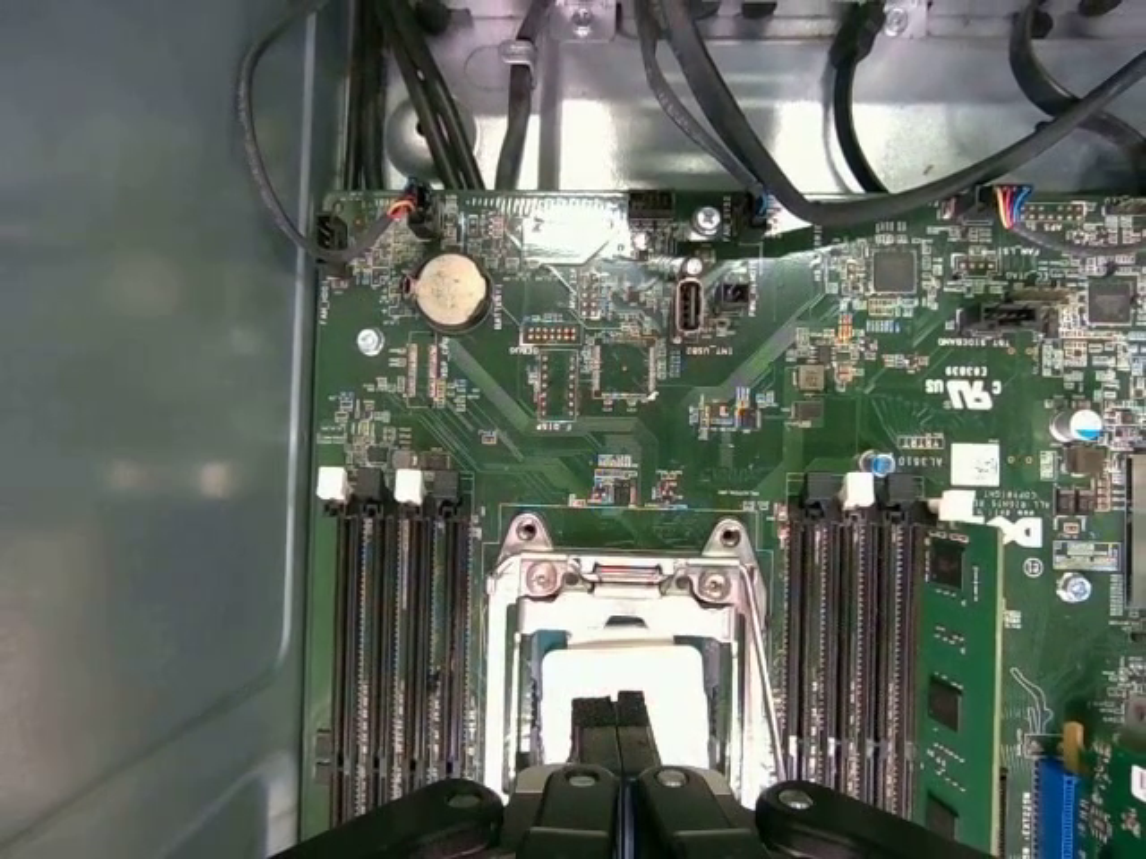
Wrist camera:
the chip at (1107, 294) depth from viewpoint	19cm
